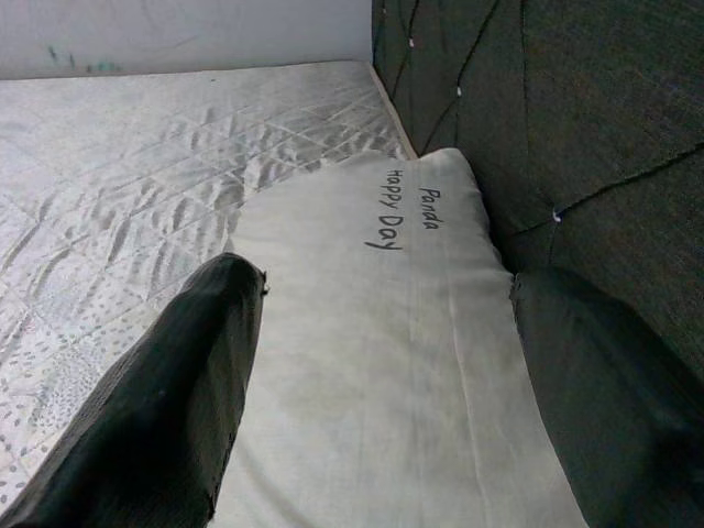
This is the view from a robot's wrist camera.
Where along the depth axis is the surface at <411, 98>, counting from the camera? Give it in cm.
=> About 83.7 cm from the camera.
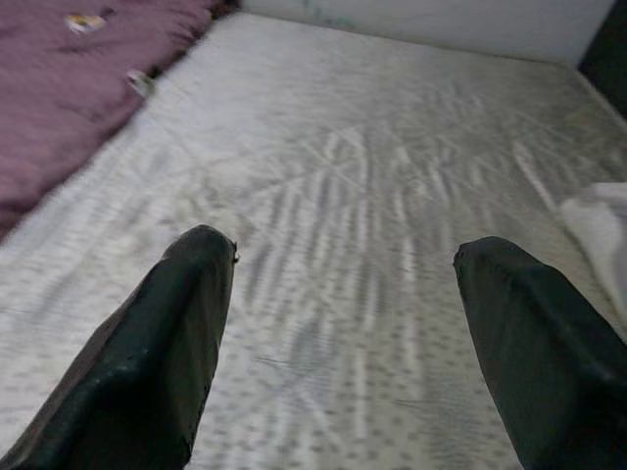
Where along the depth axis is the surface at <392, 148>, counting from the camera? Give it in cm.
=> About 78.0 cm from the camera.
